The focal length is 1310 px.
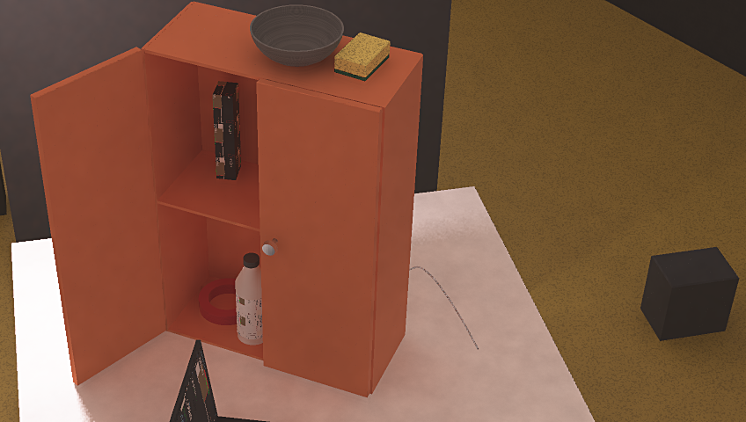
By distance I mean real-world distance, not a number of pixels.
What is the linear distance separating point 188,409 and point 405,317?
1.736ft

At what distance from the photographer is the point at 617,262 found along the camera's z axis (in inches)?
159.17

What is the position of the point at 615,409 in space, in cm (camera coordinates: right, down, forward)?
(65.5, 53.6, 354.7)

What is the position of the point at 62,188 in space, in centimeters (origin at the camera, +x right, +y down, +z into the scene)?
(-51.3, -3.7, 217.4)

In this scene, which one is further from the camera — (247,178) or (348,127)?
(247,178)

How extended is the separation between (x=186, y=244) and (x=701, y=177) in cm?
239.1

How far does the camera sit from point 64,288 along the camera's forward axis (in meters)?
2.284

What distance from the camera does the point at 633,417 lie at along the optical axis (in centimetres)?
352.6

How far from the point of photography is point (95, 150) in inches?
86.27

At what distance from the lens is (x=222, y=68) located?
2.130m

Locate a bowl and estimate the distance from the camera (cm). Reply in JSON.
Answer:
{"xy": [296, 34], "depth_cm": 220.1}

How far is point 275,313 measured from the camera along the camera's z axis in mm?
2389

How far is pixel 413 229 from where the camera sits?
283.5 centimetres

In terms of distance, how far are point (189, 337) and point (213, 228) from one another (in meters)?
0.222

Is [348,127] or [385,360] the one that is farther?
[385,360]

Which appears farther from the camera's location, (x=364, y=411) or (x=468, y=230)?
(x=468, y=230)

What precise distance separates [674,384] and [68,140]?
6.845 feet

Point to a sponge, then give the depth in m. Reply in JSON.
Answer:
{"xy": [362, 56], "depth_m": 2.112}

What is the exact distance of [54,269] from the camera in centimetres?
269.0
